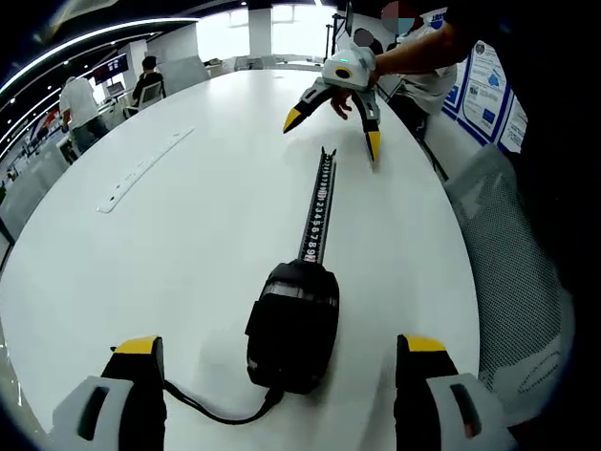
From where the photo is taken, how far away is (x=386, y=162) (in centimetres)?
35.4

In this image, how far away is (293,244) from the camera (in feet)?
0.72

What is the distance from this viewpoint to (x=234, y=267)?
19.6 centimetres

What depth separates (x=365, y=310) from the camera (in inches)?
6.91

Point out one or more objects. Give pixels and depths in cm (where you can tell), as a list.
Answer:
- blade (321, 203): 26.2 cm
- case (293, 326): 9.0 cm
- mesh chair (516, 256)

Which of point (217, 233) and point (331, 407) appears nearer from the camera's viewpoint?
point (331, 407)

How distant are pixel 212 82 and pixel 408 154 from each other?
1197mm

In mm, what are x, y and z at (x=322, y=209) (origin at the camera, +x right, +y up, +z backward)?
(28, 20, -254)

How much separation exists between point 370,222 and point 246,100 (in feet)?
1.95

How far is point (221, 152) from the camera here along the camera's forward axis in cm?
33.8

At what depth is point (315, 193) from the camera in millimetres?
273

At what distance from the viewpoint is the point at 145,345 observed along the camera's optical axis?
0.06 meters

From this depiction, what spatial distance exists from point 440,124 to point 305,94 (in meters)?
2.71

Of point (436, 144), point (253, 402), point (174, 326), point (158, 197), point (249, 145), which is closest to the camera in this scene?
point (253, 402)

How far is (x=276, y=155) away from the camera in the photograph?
1.098 ft

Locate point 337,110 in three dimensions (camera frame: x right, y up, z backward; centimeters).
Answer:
(7.8, 23.8, -36.6)

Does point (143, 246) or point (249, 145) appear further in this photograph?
point (249, 145)

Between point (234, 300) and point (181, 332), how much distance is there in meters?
0.06
